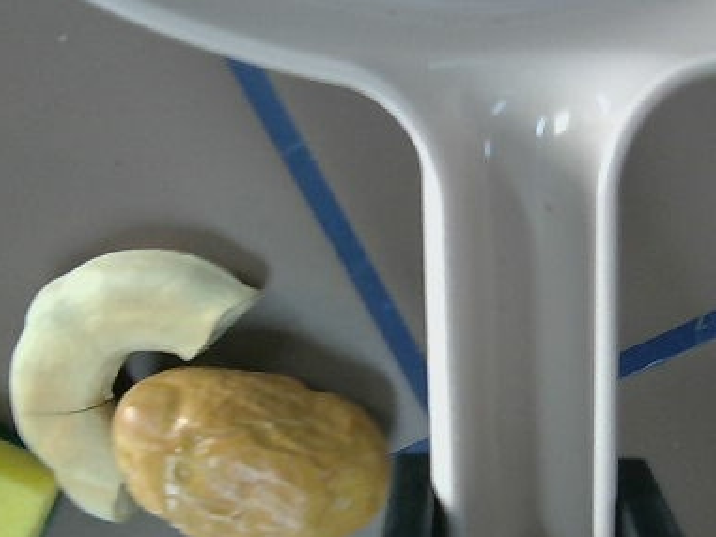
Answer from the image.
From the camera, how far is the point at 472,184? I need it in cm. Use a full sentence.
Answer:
The point at 472,184 sits 13.8 cm from the camera.
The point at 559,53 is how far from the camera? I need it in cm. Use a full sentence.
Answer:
In this image, the depth of the point at 559,53 is roughly 13.9 cm.
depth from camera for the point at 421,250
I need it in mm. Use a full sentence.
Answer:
The point at 421,250 sits 292 mm from the camera.
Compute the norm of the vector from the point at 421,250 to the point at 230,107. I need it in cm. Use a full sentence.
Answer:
The point at 421,250 and the point at 230,107 are 7.7 cm apart.
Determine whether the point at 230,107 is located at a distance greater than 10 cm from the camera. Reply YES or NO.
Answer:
YES
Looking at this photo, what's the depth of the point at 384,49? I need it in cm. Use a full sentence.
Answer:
The point at 384,49 appears at a camera distance of 14.3 cm.
